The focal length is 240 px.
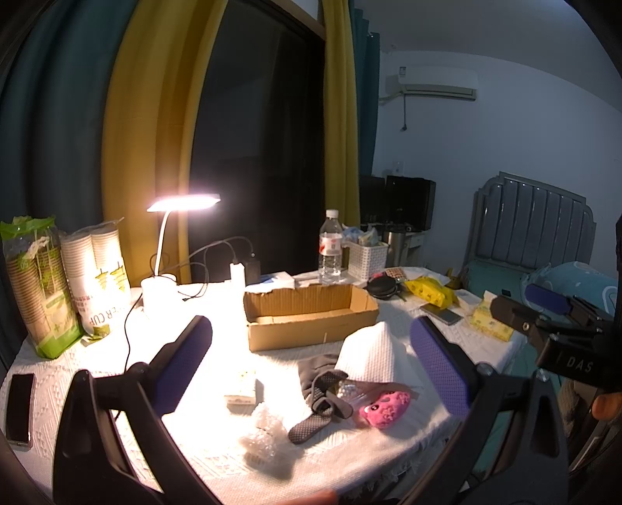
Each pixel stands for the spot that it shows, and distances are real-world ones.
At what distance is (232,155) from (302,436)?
3.318ft

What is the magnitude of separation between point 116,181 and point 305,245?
3.420 ft

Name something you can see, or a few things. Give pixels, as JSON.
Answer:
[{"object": "table", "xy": [190, 454]}, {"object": "clear plastic bag", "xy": [353, 390]}]

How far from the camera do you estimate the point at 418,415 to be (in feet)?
0.85

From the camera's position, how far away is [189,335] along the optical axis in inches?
3.51

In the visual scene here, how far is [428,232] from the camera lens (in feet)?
7.00

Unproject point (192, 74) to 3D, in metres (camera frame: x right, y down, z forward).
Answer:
(-0.352, -0.534, 0.506)

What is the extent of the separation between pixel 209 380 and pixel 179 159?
0.60m

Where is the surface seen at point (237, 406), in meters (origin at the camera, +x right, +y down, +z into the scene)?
(-0.102, 0.221, 0.276)

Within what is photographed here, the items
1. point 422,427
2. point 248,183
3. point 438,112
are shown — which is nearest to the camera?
point 422,427

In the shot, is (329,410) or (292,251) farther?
(292,251)

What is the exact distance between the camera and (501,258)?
67.23 inches

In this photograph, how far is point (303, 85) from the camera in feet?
3.71

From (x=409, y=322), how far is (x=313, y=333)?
0.25 metres

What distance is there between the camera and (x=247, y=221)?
3.559ft

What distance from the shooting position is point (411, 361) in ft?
1.25

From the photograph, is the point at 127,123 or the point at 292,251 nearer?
the point at 127,123

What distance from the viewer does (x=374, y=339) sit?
0.34 metres
